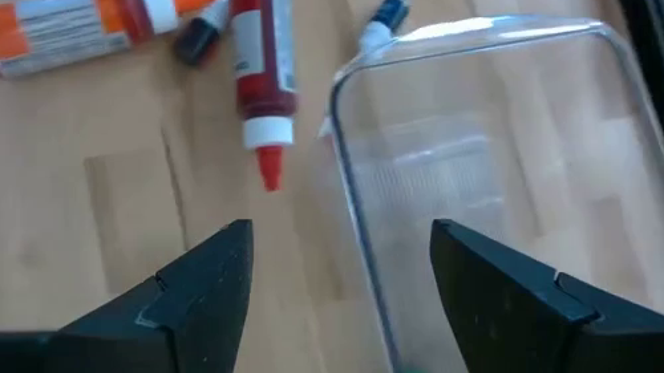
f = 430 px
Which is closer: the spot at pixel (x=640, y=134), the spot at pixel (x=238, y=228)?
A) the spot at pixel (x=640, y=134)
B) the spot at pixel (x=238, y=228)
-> B) the spot at pixel (x=238, y=228)
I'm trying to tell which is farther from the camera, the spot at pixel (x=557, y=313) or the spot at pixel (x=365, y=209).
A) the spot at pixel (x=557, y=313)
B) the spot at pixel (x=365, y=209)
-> B) the spot at pixel (x=365, y=209)
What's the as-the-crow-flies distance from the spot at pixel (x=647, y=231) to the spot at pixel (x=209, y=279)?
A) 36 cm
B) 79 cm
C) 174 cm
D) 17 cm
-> A) 36 cm
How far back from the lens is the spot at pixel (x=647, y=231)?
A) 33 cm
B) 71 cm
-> A) 33 cm
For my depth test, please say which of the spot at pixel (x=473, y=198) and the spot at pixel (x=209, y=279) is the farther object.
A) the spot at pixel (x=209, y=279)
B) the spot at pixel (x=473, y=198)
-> B) the spot at pixel (x=473, y=198)
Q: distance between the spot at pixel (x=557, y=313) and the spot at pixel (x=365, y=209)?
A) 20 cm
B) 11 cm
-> A) 20 cm
